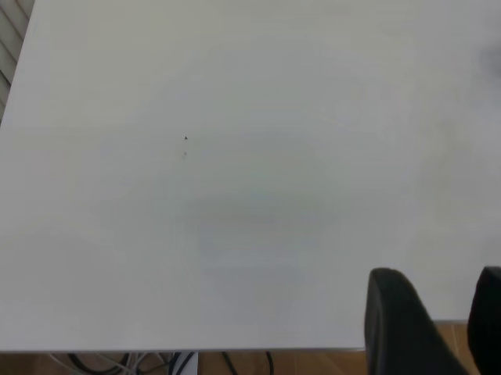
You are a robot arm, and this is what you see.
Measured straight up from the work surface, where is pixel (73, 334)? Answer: 0 mm
